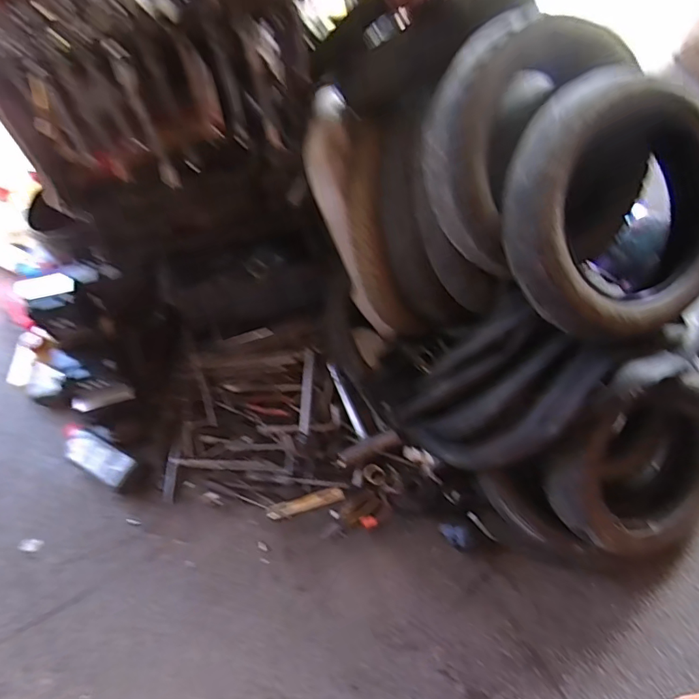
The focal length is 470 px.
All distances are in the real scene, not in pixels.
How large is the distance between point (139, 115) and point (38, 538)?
3.241ft

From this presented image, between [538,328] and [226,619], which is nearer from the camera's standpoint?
[538,328]

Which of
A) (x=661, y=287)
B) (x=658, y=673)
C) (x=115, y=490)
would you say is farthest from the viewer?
(x=115, y=490)

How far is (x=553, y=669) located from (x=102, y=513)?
1046 mm

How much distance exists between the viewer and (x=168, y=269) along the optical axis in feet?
3.76

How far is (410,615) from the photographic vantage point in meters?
0.96

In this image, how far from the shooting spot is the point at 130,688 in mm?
899

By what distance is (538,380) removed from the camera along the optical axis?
814 millimetres

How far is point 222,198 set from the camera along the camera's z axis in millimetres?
1010

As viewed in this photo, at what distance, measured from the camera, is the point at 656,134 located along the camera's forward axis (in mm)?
740

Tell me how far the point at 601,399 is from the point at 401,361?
488mm

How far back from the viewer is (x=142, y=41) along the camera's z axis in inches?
29.20

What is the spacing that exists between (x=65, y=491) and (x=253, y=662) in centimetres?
64.3

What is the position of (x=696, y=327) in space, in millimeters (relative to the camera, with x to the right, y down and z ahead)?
(623, -35, 877)

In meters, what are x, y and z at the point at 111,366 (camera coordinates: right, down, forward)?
(-0.545, 0.042, 1.056)

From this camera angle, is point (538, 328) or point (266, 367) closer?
point (538, 328)

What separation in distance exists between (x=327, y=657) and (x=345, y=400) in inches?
21.99

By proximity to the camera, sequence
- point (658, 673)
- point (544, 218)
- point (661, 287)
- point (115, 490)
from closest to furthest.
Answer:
point (544, 218)
point (661, 287)
point (658, 673)
point (115, 490)

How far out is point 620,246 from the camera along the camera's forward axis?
2.794 feet

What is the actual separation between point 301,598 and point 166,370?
646 mm

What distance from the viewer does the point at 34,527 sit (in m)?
1.11

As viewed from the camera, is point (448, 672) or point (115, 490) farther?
point (115, 490)

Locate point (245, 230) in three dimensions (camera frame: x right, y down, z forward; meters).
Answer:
(-0.243, -0.273, 1.104)
